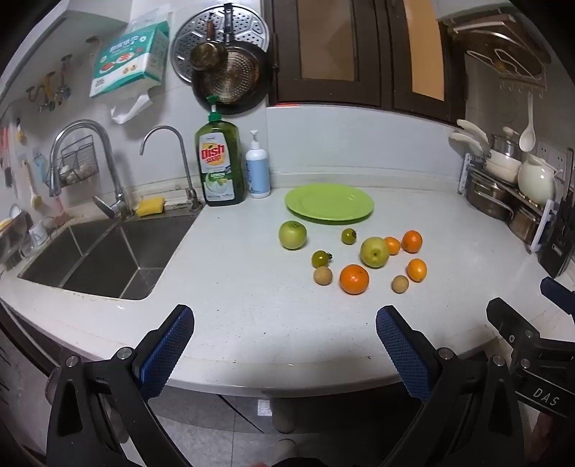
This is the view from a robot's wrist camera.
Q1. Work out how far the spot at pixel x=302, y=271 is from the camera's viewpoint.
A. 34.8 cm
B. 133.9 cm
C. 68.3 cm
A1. A.

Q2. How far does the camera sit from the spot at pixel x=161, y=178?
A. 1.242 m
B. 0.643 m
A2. B.

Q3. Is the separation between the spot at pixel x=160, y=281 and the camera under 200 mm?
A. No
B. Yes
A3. A.

